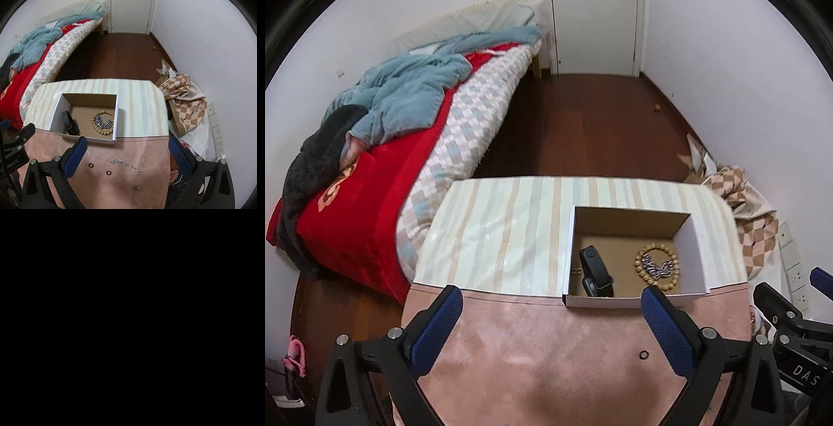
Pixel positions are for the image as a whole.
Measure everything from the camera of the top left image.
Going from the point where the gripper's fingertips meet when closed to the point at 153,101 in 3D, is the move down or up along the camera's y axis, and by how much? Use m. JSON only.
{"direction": "up", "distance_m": 0.062}

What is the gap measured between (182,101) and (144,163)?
58.7 centimetres

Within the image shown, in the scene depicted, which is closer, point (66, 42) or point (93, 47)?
point (66, 42)

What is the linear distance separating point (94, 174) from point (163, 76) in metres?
0.79

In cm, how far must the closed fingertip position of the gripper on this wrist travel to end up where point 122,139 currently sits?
15.2

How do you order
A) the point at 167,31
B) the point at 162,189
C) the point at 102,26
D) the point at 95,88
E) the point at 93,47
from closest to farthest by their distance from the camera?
the point at 162,189
the point at 95,88
the point at 167,31
the point at 93,47
the point at 102,26

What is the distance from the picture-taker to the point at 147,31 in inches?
66.19

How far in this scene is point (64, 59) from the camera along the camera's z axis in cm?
52.6

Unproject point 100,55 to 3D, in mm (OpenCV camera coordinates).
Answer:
(-382, -751, 1199)

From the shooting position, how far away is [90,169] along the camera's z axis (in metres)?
0.22

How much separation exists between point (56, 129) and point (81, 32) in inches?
40.65

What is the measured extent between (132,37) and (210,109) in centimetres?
183.0

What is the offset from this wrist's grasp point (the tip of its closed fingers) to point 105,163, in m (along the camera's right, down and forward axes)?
(-0.063, 0.110, 0.107)

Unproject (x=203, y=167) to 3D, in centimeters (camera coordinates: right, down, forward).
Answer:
(5.9, 4.5, 5.0)

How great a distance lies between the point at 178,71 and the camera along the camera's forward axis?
1005 mm

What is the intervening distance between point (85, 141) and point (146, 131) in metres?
0.22

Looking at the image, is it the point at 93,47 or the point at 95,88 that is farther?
the point at 93,47

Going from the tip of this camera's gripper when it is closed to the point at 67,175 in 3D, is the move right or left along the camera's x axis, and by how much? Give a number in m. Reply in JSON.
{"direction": "left", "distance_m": 0.050}

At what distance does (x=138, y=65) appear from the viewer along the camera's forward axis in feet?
3.67

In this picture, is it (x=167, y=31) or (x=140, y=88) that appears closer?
(x=140, y=88)

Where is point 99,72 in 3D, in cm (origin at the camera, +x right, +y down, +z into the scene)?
(-31.8, -41.6, 102.6)

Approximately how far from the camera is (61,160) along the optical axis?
59 millimetres

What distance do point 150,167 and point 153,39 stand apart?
7.162ft

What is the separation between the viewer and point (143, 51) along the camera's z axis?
1316mm

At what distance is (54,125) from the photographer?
0.22 metres

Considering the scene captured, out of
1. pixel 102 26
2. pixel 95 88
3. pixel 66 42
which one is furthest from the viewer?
pixel 102 26

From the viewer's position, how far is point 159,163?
0.795 feet
